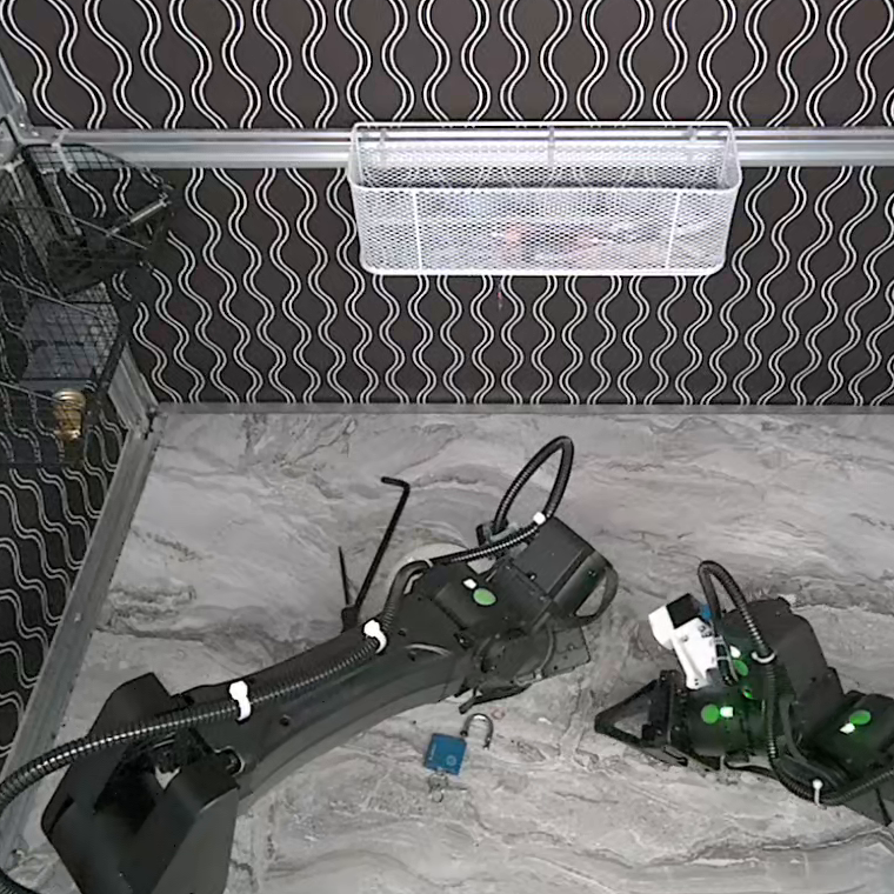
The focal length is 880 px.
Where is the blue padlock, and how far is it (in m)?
(444, 752), 0.912 m
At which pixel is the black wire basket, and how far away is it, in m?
(24, 335), 0.924 m
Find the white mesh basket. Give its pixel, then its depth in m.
(438, 211), 1.046 m
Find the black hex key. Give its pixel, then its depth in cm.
(392, 524), 109.5 cm
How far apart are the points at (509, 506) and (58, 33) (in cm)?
66.2
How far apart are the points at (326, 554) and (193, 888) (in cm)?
62.9
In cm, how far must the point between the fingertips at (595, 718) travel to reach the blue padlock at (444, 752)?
18.9
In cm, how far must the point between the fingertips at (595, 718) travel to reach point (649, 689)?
7.2
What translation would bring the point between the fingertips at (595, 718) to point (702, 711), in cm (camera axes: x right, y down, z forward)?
8.0, -2.7, -8.7
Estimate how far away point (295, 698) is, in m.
0.495
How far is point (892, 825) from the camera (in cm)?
60.0
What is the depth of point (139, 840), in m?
0.444
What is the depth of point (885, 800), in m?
0.596
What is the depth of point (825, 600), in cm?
103.3
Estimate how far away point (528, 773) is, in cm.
90.2
